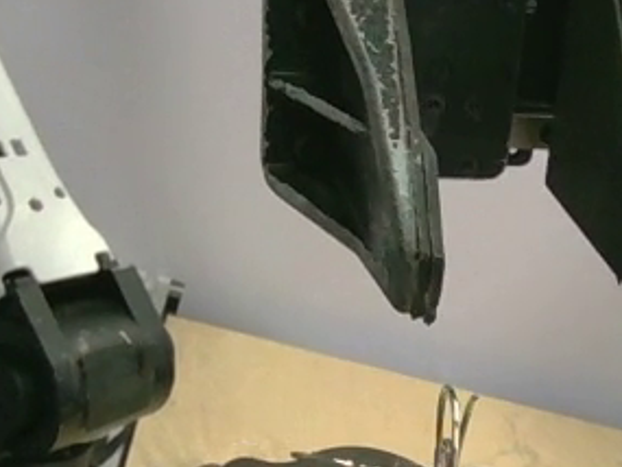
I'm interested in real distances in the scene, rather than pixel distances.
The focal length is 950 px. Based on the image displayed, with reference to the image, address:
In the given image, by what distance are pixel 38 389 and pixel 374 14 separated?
0.29 m

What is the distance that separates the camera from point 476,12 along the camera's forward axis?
22.1 cm

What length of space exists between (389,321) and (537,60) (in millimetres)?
563

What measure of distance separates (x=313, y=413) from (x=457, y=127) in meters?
0.48

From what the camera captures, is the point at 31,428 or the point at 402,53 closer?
the point at 402,53

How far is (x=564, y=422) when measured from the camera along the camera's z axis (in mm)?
777

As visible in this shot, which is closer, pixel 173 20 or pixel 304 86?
pixel 304 86

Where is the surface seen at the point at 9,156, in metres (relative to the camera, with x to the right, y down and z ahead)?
(-0.130, -0.033, 0.448)

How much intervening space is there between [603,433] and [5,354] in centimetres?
53.4

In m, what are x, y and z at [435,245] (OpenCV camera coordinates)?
(0.022, 0.002, 0.161)

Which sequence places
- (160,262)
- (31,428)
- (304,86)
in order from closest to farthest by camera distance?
(304,86), (31,428), (160,262)

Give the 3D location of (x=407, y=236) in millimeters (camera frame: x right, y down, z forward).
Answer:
(17, 1, 163)

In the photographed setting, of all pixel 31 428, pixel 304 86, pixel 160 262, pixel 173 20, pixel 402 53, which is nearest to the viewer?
pixel 402 53

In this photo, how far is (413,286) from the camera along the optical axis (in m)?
0.16

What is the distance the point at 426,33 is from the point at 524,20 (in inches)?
0.93

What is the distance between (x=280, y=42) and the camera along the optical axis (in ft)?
0.71

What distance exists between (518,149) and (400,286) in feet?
0.29

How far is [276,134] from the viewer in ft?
0.73

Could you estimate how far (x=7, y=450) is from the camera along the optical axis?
43.9 cm

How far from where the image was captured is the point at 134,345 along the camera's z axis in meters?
0.45

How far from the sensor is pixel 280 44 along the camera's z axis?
0.22 m

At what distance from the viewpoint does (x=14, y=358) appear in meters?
0.42
